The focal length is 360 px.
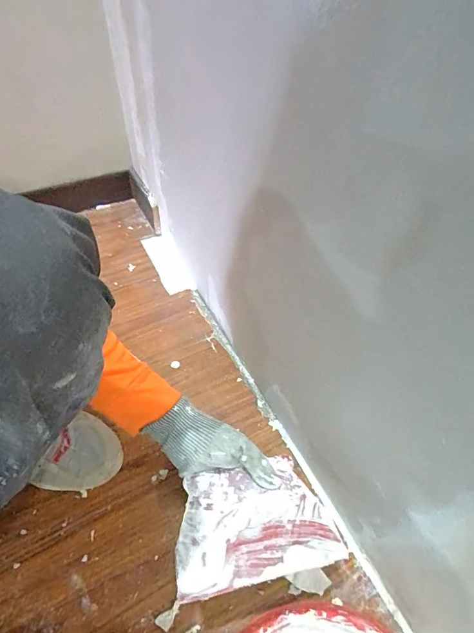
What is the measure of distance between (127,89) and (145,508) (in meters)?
0.757

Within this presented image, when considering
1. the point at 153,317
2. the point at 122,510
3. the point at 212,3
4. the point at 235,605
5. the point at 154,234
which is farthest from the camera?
the point at 154,234

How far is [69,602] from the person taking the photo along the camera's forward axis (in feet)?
1.434

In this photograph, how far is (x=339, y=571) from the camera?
1.543 ft

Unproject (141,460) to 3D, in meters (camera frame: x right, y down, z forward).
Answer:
(-0.142, 0.214, 0.539)

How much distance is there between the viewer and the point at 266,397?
62.4 centimetres

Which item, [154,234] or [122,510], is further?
[154,234]

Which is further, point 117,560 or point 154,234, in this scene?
point 154,234

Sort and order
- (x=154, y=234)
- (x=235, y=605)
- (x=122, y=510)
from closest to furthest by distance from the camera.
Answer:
(x=235, y=605), (x=122, y=510), (x=154, y=234)

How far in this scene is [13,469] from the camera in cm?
17.2

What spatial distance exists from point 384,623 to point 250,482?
0.237 meters

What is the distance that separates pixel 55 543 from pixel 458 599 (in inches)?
18.35

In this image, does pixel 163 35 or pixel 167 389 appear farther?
pixel 163 35

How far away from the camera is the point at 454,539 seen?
0.313 metres

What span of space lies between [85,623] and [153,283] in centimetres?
54.8

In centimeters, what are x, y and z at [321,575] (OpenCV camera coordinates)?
(10.8, 32.9, 46.1)

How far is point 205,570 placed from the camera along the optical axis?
1.188ft

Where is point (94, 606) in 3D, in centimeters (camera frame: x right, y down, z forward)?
(-17.1, 34.7, 43.5)

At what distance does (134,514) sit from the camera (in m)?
0.501

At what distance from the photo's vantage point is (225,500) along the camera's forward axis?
42.0 cm

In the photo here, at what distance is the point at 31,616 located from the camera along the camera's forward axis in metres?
0.429

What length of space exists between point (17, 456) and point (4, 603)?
42.3 centimetres

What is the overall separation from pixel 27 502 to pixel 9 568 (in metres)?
0.075
